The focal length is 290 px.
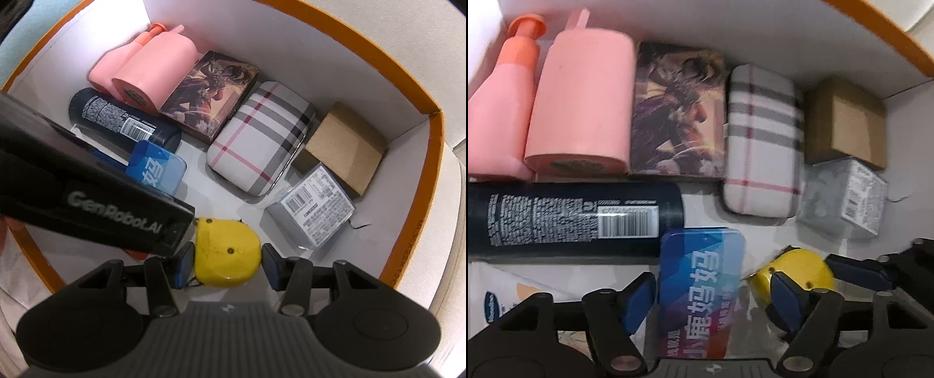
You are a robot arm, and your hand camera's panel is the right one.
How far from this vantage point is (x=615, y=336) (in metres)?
0.068

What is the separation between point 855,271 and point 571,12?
9.77 inches

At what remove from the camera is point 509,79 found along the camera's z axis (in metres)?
0.125

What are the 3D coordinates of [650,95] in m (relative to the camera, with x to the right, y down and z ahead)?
(-0.031, -0.057, 0.171)

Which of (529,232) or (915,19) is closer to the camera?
(529,232)

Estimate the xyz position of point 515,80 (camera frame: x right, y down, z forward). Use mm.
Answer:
(-102, -61, 127)

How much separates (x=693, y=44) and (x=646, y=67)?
4.0 centimetres

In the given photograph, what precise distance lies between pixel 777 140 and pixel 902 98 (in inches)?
4.67

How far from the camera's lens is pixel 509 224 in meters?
0.130

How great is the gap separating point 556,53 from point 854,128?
8.09 inches

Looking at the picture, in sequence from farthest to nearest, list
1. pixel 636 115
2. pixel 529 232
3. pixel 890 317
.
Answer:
pixel 636 115 > pixel 529 232 > pixel 890 317

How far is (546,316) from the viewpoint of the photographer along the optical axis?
0.238ft

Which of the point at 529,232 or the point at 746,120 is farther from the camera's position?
the point at 746,120

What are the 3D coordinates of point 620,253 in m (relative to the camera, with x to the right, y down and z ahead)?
(-0.044, 0.035, 0.153)

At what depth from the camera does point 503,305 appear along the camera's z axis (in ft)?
0.455

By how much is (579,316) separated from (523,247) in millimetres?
77

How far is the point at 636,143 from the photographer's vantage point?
0.532 ft

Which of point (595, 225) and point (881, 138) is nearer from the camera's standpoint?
point (595, 225)

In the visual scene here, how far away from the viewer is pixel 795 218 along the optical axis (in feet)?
0.731

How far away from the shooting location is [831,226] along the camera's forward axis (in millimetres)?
208

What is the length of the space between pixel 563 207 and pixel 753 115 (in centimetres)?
14.2

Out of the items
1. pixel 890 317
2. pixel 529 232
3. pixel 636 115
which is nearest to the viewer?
pixel 890 317

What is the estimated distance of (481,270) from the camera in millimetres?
138
